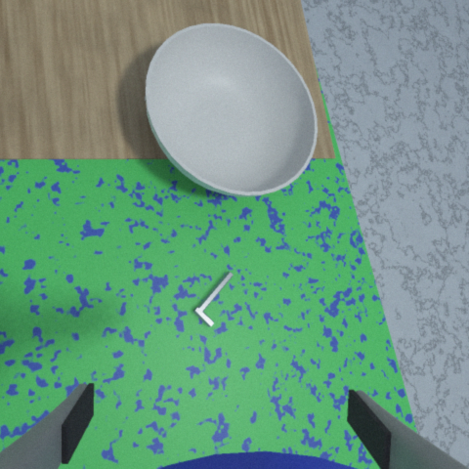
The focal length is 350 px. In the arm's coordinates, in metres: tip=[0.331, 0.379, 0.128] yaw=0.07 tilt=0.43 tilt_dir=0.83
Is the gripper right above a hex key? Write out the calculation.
Hex key: at (210, 298)
Spot straight below the gripper: (142, 354)
Gap right in the image ≈ 0.058 m
Gap up in the image ≈ 0.048 m
Image right, in the arm's axes = (cos(yaw), sin(yaw)) = (cos(0.07), sin(0.07)) = (0.998, 0.070)
Image up, in the arm's axes = (-sin(yaw), cos(yaw)) = (-0.070, 0.998)
Move = gap right × image right + gap up × image up = 0.058 × (0.998, 0.070) + 0.048 × (-0.070, 0.998) = (0.055, 0.052) m
New position = tip + move = (0.331, 0.379) + (0.055, 0.052) = (0.386, 0.431) m
Distance to move = √(0.055² + 0.052²) = 0.076 m
Lined up (within 0.02 m)? 0.076 ≥ 0.02, so no
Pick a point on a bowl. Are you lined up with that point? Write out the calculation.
Bowl: at (230, 110)
Spot straight below the gripper: (142, 354)
Gap right in the image ≈ 0.075 m
Gap up in the image ≈ 0.241 m
Image right, in the arm's axes = (cos(yaw), sin(yaw)) = (cos(0.07), sin(0.07)) = (0.998, 0.070)
Image up, in the arm's axes = (-sin(yaw), cos(yaw)) = (-0.070, 0.998)
Move = gap right × image right + gap up × image up = 0.075 × (0.998, 0.070) + 0.241 × (-0.070, 0.998) = (0.058, 0.246) m
New position = tip + move = (0.331, 0.379) + (0.058, 0.246) = (0.389, 0.625) m
Distance to move = √(0.058² + 0.246²) = 0.253 m
Lined up (within 0.02 m)? 0.253 ≥ 0.02, so no
